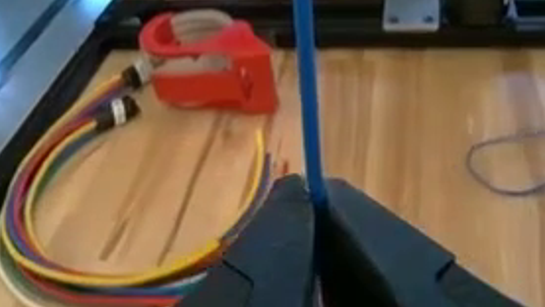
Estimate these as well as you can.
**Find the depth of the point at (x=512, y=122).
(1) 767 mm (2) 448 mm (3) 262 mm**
2

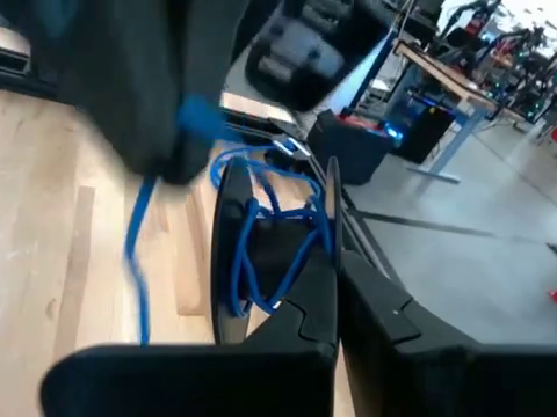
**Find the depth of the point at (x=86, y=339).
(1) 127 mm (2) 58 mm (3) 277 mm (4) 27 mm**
3

